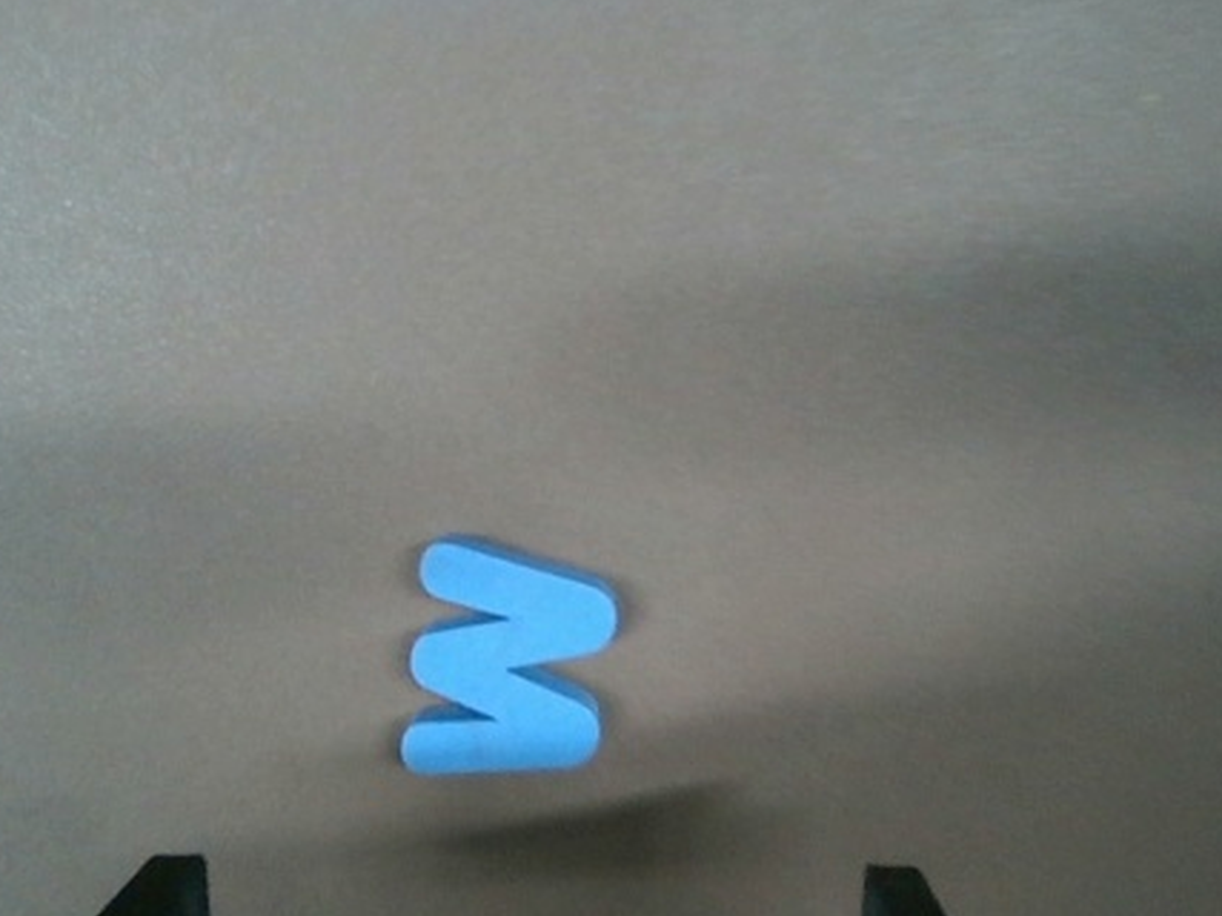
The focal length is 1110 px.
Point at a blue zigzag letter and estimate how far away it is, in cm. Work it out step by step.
Position in the image: (519, 717)
Endpoints: (499, 771), (523, 557)
Size in the image = √((523 - 499)² + (771 - 557)²) = 215 px
Physical size ≈ 3.6 cm
Distance from the camera = focal length · physical size / size in the image = 1110 · 3.6 / 215 = 18.6 cm
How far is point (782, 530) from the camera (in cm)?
18.0
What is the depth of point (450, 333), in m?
0.172
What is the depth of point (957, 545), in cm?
18.2
